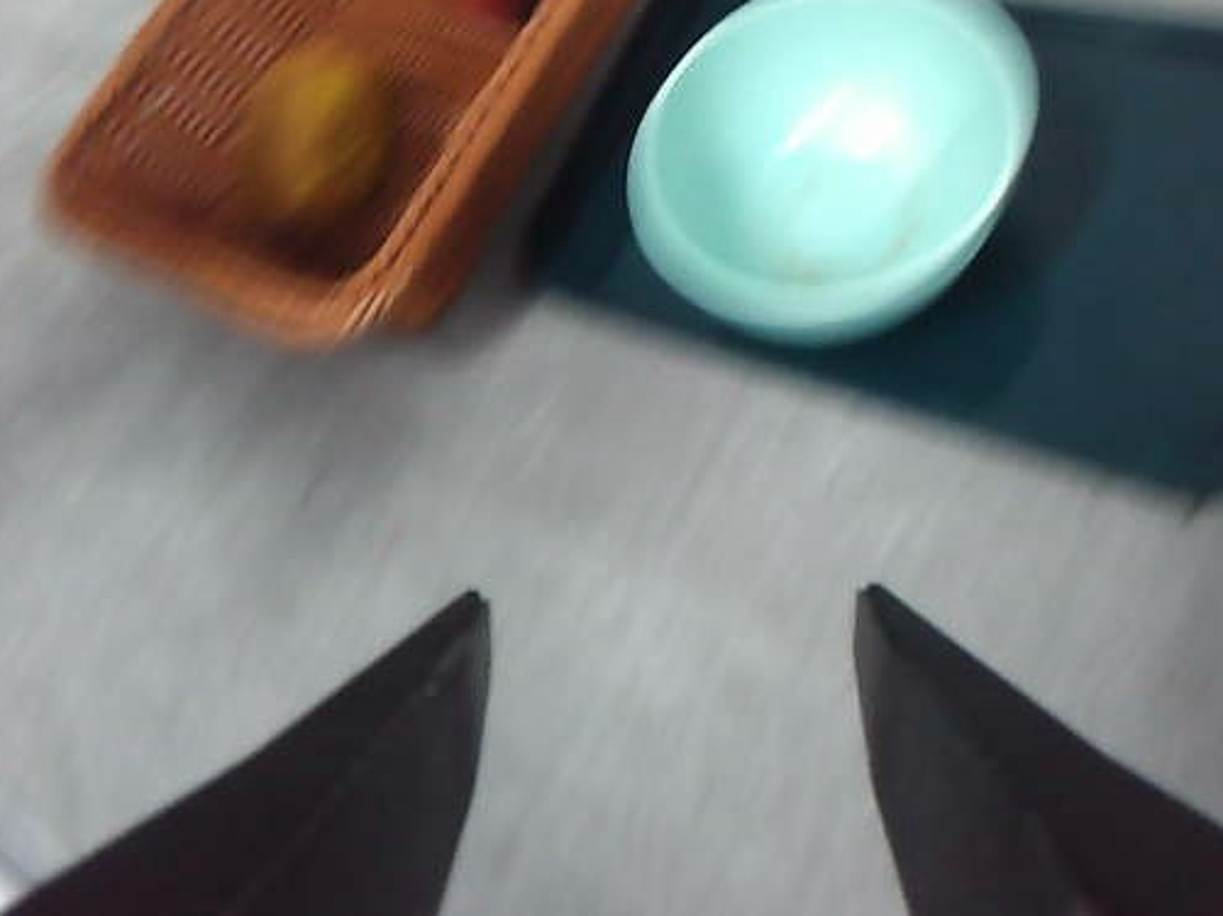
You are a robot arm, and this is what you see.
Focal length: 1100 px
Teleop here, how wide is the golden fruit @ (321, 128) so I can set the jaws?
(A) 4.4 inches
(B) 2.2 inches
B
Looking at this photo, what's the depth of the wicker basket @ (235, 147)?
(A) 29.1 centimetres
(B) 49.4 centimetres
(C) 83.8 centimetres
B
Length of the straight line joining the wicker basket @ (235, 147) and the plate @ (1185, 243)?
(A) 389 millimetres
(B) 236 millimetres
A
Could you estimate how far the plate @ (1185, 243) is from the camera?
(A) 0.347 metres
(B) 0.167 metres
A
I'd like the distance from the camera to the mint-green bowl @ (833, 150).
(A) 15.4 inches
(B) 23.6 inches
A
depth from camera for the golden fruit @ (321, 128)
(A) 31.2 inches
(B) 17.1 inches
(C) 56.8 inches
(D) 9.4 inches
B
